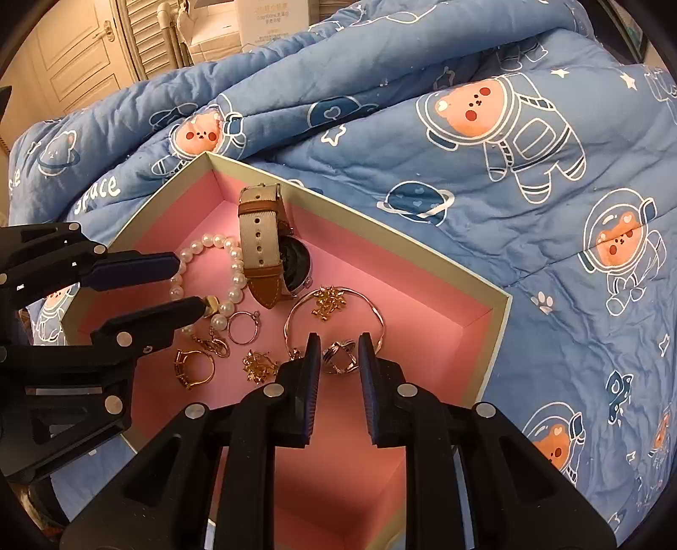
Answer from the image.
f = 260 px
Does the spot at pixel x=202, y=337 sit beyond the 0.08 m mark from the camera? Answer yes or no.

Yes

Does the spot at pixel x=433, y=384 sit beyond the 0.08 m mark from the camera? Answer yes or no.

Yes

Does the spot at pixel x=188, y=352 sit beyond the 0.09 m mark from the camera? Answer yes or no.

Yes

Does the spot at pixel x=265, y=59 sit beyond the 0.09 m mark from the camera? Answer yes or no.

Yes

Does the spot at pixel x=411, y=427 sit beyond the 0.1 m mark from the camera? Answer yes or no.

No

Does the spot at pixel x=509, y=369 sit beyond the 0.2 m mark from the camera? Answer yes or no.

No

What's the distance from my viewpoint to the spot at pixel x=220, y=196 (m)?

0.177 m

